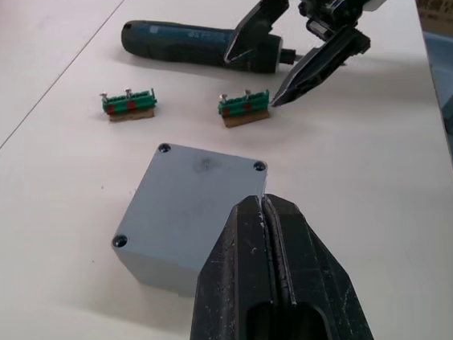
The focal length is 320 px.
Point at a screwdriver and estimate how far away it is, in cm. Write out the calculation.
Position in the image: (164, 41)
Edges: (208, 64), (212, 28)
Span in pixels = √((212 - 208)² + (64 - 28)²) = 36 px
Actual span ≈ 3.4 cm
Depth = focal length · actual span / span in pixels = 320 · 3.4 / 36 = 30.2 cm
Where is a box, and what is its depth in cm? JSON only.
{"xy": [451, 12], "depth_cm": 99.3}
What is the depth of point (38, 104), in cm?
31.7
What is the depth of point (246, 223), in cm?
7.5
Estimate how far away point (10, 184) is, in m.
0.259
